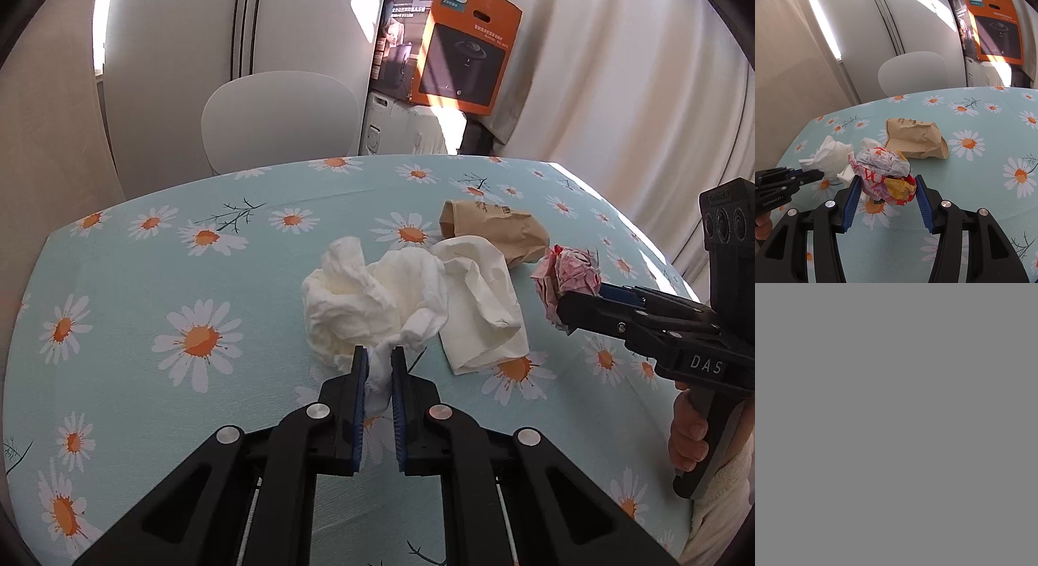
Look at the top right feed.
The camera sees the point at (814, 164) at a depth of 6.4 in.
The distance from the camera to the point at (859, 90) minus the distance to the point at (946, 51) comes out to 13.0 in.
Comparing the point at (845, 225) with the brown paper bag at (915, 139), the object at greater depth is the brown paper bag at (915, 139).
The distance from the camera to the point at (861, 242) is 4.7 in.
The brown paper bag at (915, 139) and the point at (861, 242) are 5.7 in apart.
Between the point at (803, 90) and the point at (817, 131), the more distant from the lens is the point at (803, 90).
